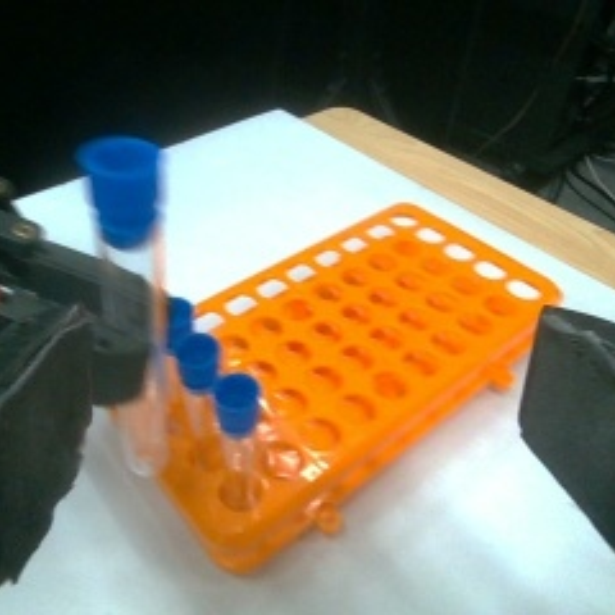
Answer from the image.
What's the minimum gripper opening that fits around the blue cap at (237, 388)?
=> approximately 13 millimeters
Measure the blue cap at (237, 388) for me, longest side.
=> approximately 20 millimeters
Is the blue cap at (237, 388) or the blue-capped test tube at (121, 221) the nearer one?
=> the blue-capped test tube
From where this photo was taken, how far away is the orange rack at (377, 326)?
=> approximately 296 millimeters
